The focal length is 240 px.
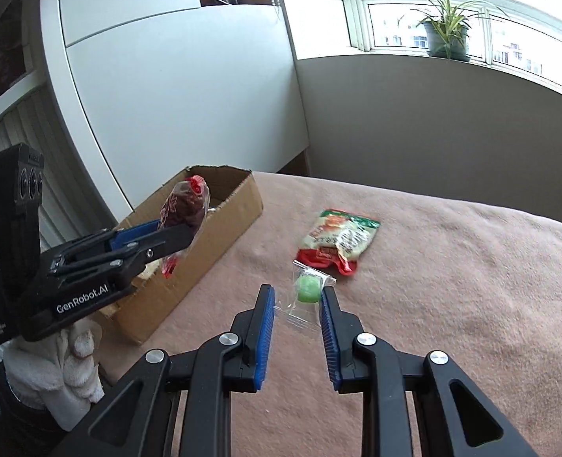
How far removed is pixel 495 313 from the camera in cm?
15.1

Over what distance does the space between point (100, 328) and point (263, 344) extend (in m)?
0.319

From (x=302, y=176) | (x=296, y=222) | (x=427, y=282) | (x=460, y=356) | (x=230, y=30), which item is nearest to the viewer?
(x=460, y=356)

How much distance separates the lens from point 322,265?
250mm

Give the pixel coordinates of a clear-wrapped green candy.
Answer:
[307,288]

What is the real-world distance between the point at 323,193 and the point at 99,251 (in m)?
0.298

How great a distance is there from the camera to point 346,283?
0.764ft

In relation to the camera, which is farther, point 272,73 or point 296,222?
point 272,73

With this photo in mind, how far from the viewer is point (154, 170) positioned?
425 millimetres

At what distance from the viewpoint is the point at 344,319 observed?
8.9 centimetres

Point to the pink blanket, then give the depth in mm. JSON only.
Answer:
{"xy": [450, 297], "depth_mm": 185}

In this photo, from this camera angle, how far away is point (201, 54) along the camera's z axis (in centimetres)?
41.2

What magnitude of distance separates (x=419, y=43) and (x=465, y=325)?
142.7cm

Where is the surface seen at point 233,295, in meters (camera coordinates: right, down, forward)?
(-0.053, 0.074, 0.259)

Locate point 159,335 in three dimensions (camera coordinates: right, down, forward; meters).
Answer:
(-0.140, 0.121, 0.234)

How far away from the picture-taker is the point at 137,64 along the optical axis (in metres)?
0.314

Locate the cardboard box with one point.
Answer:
[198,250]

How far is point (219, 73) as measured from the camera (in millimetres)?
472

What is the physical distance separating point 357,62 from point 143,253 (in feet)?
2.324

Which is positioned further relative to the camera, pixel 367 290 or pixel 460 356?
pixel 367 290
